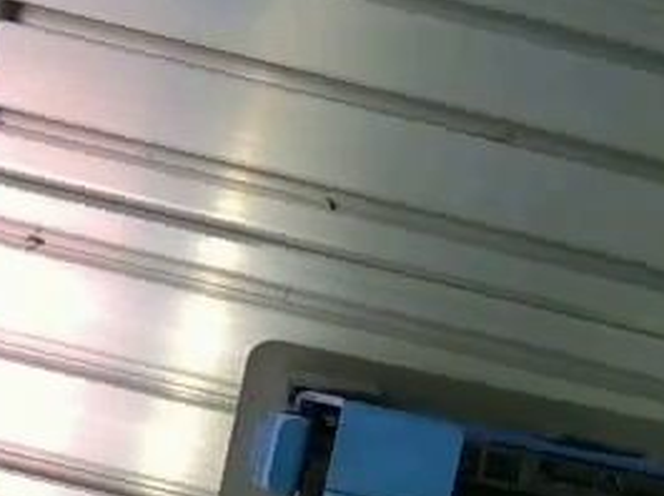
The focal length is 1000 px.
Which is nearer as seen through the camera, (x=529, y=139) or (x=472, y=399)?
(x=472, y=399)

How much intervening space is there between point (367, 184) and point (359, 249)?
2.4 centimetres

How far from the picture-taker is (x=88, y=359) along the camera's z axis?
0.363 meters

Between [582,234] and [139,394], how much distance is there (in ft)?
0.568

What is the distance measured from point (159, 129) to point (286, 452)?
20.4 centimetres

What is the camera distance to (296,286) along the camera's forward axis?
1.202 feet

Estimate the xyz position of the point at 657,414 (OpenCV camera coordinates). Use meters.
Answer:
(0.120, 0.061, 0.358)

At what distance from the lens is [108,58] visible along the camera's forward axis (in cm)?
37.8

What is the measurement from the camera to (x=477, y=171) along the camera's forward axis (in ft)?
1.218

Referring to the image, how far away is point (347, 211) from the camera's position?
0.373 meters

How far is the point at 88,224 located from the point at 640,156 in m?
0.205

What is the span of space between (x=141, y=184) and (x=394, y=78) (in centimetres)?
10.1

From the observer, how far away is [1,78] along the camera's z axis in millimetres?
377

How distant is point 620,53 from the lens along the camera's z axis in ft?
1.238

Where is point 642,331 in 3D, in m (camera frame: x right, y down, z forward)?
(0.116, 0.031, 0.365)

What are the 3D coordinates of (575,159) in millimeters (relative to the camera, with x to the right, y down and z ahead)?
(91, -33, 375)

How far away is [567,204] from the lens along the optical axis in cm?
37.0

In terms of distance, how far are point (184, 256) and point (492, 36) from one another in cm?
14.0

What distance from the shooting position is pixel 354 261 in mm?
368
